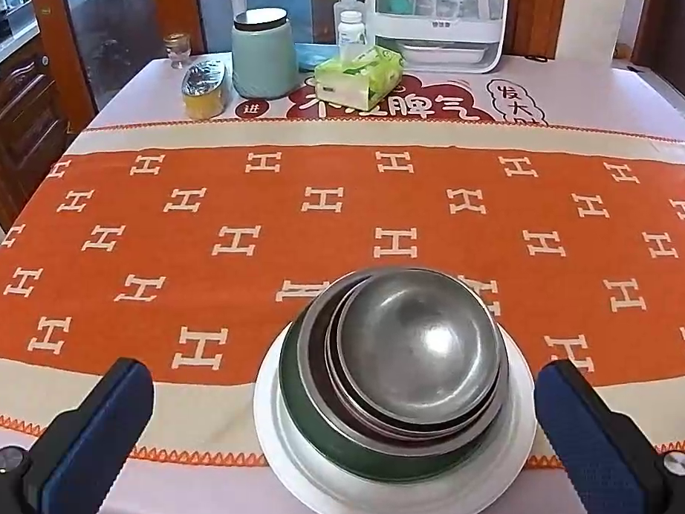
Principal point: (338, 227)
<question>pos of the mint canister relative to cam, x right, y down, z forward, in millimeters</question>
<answer>-122, -287, 687</answer>
<question>Tell me the x, y and z of the tissue pack as seen from the camera, in millimeters, with x right, y down, z forward.</question>
<answer>31, -240, 672</answer>
<question>position of the small yellow jar wrt camera, x right, y down, z forward, units millimeters?</question>
<answer>-218, -232, 688</answer>
